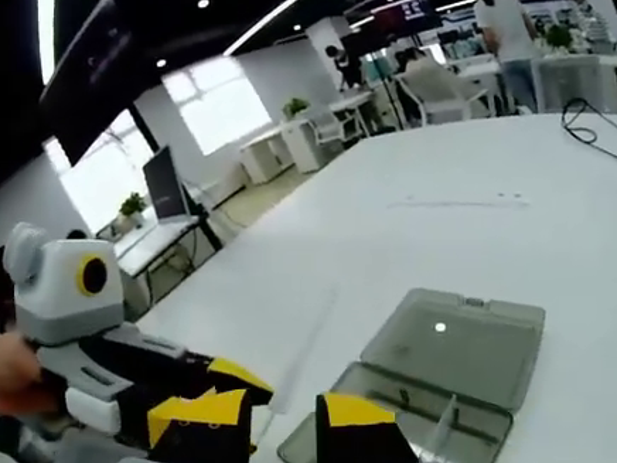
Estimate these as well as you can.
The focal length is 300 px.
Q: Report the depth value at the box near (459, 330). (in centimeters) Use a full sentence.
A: The camera is separated from the box near (459, 330) by 26.5 centimeters.
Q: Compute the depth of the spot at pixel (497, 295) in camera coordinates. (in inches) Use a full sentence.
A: The camera is separated from the spot at pixel (497, 295) by 11.8 inches.
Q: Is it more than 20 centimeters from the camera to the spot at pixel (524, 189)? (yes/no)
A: Yes.
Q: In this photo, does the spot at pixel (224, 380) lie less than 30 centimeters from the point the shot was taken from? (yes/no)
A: Yes.
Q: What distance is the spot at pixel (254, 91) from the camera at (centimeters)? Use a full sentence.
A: The distance from the camera to the spot at pixel (254, 91) is 533.5 centimeters.
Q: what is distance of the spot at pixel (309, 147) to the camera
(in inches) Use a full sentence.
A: The distance between the lens and the spot at pixel (309, 147) is 152.0 inches.
